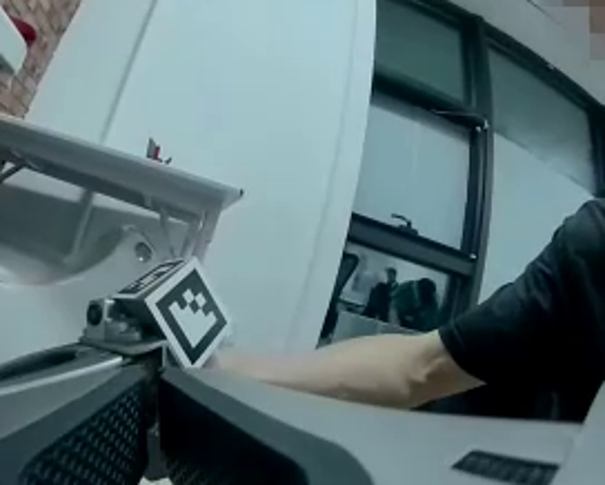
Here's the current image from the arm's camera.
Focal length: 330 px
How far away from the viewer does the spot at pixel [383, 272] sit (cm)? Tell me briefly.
168 centimetres.
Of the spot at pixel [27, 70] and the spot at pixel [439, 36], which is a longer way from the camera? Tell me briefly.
The spot at pixel [439, 36] is further away.
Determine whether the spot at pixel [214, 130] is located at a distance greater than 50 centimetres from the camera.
yes
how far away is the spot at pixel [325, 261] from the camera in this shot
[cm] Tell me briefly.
It's roughly 125 centimetres from the lens.
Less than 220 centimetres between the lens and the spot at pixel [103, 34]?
yes
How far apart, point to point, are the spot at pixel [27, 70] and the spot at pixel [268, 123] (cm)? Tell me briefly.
Roughly 94 centimetres in a straight line.
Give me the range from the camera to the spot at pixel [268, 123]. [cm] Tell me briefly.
Around 122 centimetres.
